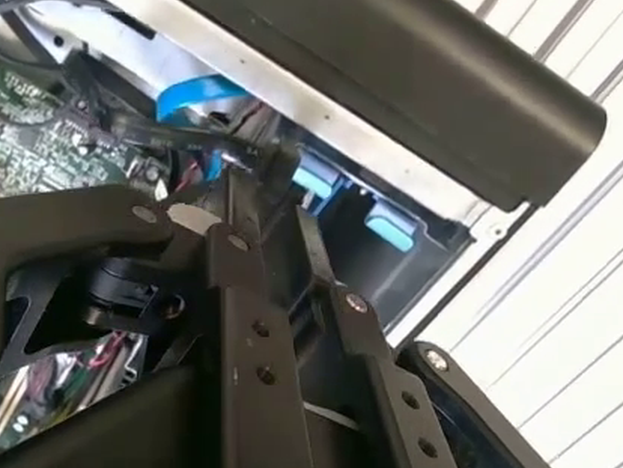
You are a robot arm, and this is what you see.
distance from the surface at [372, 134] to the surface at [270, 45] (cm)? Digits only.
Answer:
3.8
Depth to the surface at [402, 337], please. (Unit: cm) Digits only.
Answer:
20.3
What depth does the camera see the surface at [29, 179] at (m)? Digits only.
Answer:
0.338
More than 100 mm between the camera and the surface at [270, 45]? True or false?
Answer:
true
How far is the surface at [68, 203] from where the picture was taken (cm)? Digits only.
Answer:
9.9
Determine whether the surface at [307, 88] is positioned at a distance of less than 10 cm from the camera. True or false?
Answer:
false
